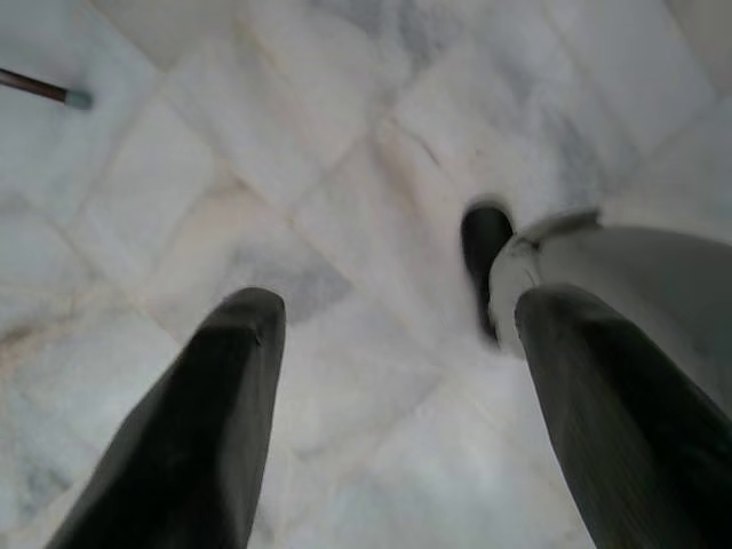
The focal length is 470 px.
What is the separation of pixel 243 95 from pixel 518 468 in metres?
0.634

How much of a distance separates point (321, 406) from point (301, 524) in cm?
18.1

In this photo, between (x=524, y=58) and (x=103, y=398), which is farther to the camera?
(x=103, y=398)

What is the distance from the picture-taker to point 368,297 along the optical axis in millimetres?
634

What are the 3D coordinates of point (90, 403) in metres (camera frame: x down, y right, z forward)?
(0.192, -0.426, 0.702)

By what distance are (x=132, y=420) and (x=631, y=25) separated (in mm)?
705

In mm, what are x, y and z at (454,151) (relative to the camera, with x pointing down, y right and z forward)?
(-164, 109, 606)

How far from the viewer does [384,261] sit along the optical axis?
628mm

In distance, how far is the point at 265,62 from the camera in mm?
629

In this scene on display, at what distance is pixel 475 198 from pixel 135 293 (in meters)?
0.504

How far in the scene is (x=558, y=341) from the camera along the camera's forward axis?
82 mm

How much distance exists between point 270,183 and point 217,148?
3.59 inches

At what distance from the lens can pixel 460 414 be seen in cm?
63.1

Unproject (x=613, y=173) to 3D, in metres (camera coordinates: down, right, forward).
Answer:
(-0.131, 0.307, 0.585)

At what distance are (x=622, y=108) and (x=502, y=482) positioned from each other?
514mm

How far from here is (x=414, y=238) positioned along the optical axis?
62.1cm

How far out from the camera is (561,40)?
0.581 meters

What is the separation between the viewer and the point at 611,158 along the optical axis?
1.916ft

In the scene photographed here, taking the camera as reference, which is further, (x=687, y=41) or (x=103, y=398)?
(x=103, y=398)

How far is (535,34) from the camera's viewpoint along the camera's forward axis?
58.4 cm

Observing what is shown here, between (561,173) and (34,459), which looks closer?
(561,173)
